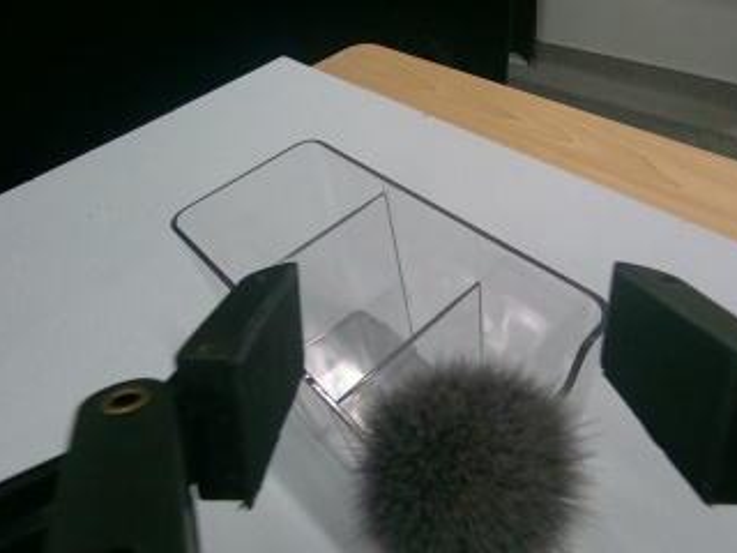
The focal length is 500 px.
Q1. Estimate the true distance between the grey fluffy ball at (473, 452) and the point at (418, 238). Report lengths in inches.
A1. As the crow flies, the grey fluffy ball at (473, 452) to the point at (418, 238) is 4.6 in.

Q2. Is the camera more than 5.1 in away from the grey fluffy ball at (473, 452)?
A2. no

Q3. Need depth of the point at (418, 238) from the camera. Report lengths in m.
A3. The range from the camera to the point at (418, 238) is 0.168 m.

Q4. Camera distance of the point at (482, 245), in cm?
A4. The point at (482, 245) sits 14.1 cm from the camera.

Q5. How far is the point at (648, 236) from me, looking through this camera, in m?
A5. The depth of the point at (648, 236) is 0.259 m.

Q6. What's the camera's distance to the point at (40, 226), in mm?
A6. The distance between the lens and the point at (40, 226) is 369 mm.

